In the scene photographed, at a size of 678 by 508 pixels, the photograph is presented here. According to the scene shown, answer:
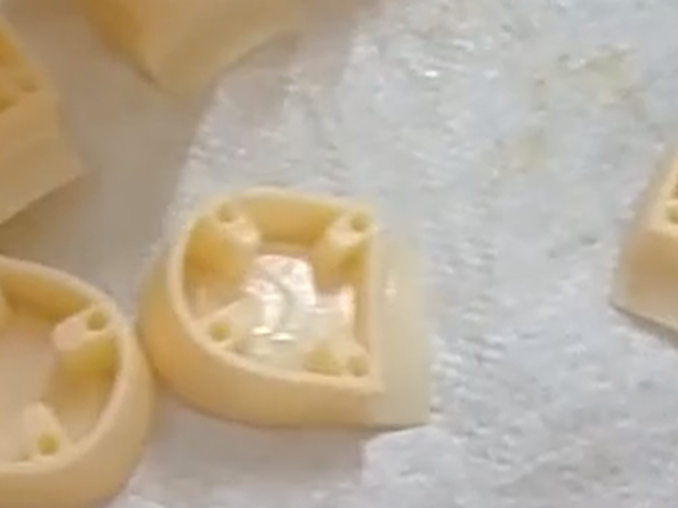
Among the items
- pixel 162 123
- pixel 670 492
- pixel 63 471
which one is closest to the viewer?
pixel 63 471

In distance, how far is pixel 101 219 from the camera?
1.032 feet

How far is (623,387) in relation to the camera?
0.305 meters

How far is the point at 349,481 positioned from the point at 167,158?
9.0 centimetres

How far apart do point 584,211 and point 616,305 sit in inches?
0.99

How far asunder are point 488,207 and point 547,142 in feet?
0.083

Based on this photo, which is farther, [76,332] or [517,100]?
[517,100]

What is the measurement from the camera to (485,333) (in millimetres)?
308

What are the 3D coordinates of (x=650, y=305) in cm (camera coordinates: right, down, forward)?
(7.0, 1.1, 31.2)

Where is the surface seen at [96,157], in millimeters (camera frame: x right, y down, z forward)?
(-59, -24, 322)

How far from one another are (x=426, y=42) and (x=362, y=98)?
0.96 inches

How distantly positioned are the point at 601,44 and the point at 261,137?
93 millimetres

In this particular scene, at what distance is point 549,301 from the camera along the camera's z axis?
31.3 cm

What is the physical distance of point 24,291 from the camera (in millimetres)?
288

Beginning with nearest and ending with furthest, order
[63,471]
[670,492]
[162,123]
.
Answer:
[63,471]
[670,492]
[162,123]

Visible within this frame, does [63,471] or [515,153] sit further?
[515,153]

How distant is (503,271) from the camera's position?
31.5cm

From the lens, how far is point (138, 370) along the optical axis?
277 millimetres

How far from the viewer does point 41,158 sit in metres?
0.299

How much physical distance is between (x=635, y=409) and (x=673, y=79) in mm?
92

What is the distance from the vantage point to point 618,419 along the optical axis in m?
0.302

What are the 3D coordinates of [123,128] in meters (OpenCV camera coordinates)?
(-0.053, -0.031, 0.326)
